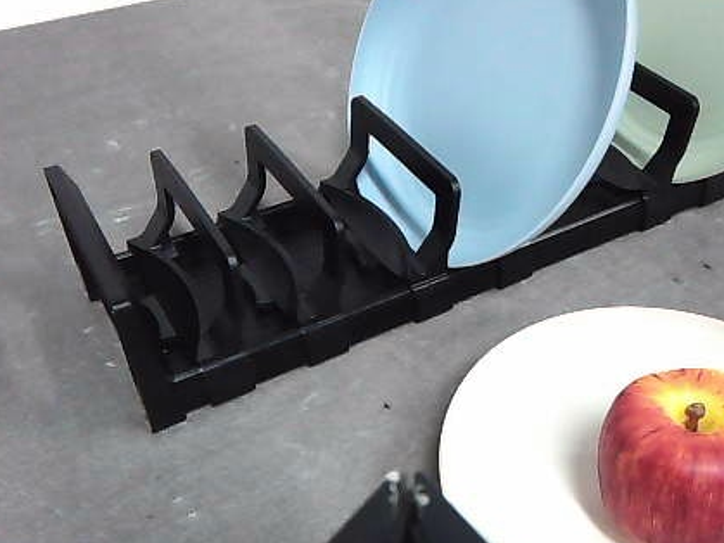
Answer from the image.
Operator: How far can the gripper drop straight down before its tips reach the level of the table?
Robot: Approx. 18.2 cm.
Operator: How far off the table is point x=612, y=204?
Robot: Approx. 1.9 cm.
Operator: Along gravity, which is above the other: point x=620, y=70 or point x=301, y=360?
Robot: Point x=620, y=70.
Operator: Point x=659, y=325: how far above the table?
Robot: Approx. 2.0 cm.
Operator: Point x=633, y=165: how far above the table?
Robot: Approx. 2.6 cm.
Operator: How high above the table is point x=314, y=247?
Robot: Approx. 1.7 cm.
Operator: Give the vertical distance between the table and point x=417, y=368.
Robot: Approx. 0.0 cm.
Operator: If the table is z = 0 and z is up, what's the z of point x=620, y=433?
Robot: Approx. 6.0 cm.
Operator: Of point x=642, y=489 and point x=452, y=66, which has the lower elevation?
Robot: Point x=642, y=489.
